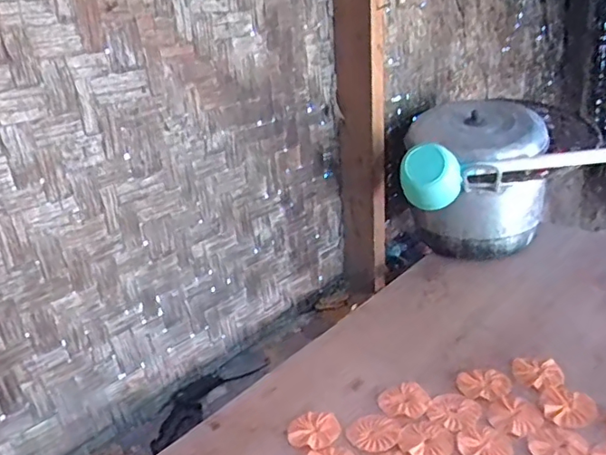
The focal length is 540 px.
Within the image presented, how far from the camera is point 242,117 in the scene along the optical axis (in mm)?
1000

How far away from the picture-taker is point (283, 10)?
0.98 m

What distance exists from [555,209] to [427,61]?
1.15 metres

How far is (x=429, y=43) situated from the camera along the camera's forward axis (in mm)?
1326

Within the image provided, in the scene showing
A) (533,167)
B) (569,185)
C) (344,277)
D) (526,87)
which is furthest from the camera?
(569,185)

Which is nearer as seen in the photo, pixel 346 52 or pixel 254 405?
pixel 254 405

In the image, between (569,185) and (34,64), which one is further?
(569,185)

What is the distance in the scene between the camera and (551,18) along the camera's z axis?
1.85 m

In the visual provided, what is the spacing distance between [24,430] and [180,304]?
30.6 centimetres

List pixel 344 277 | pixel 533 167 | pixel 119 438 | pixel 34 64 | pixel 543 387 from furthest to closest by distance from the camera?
pixel 344 277
pixel 533 167
pixel 119 438
pixel 543 387
pixel 34 64

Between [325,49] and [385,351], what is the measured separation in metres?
0.60

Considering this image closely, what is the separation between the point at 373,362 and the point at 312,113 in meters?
0.51

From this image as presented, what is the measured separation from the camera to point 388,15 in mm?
1200

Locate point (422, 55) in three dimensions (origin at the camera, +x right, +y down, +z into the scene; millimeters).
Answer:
(294, -421, 1317)

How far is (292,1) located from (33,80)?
0.48 meters

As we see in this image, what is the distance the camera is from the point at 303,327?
46.93 inches

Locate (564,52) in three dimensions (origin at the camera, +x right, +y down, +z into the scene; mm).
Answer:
(964, -645, 1954)

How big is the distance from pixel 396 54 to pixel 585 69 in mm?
1199

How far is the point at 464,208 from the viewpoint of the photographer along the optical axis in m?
1.11

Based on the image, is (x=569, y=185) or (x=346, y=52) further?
(x=569, y=185)

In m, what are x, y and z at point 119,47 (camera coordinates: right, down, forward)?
(-0.265, -0.260, 0.792)

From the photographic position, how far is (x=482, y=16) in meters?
1.49

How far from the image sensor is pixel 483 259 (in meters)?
1.18
